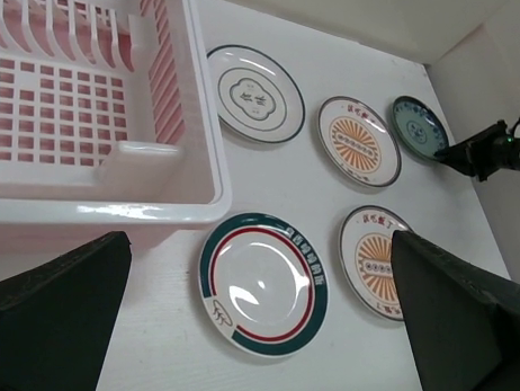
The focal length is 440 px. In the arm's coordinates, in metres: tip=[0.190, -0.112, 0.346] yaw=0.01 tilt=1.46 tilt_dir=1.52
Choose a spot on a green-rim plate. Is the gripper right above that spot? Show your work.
Green-rim plate: pixel (262, 283)
Going straight down, the gripper lands at: (89, 381)
Error right in the image ≈ 0.179 m
Error up in the image ≈ 0.125 m
Image right, in the arm's axes = (cos(yaw), sin(yaw)) = (cos(0.01), sin(0.01)) = (1.000, 0.010)
Image up, in the arm's axes = (-sin(yaw), cos(yaw)) = (-0.010, 1.000)
Move = error right × image right + error up × image up = 0.179 × (1.000, 0.010) + 0.125 × (-0.010, 1.000) = (0.178, 0.127) m
New position = tip + move = (0.190, -0.112) + (0.178, 0.127) = (0.368, 0.015) m
Distance to move = √(0.178² + 0.127²) = 0.219 m
Lined up (within 0.02 m)? 0.219 ≥ 0.02, so no
